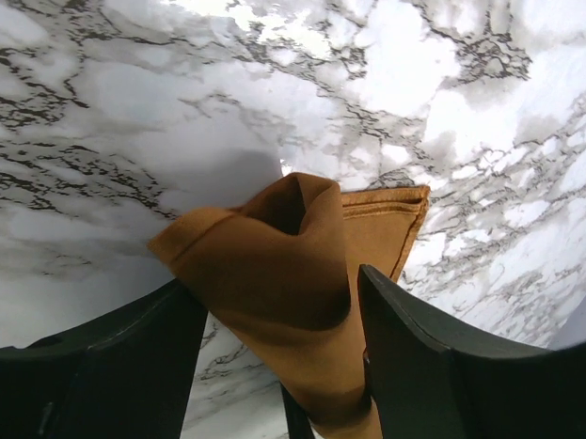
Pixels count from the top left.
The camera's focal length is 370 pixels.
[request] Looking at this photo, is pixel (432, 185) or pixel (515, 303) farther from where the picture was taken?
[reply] pixel (515, 303)
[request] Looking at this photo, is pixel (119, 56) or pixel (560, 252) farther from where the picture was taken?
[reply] pixel (560, 252)
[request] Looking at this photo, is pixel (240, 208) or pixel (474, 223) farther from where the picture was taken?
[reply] pixel (474, 223)
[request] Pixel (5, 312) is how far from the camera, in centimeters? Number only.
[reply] 11.7
